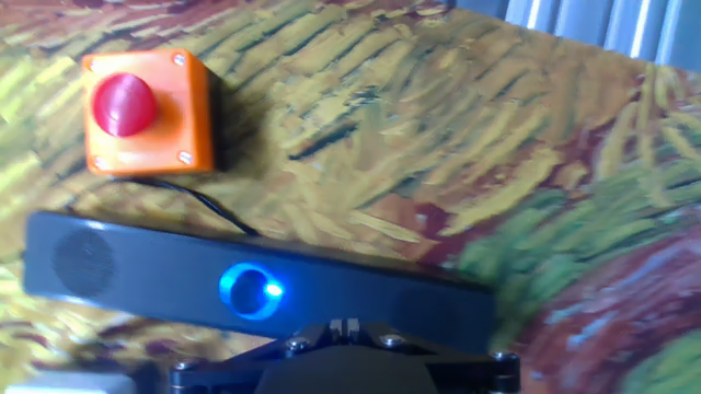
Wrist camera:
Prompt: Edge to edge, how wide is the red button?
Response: about 3.9cm

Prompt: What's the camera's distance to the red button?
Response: about 30.3cm

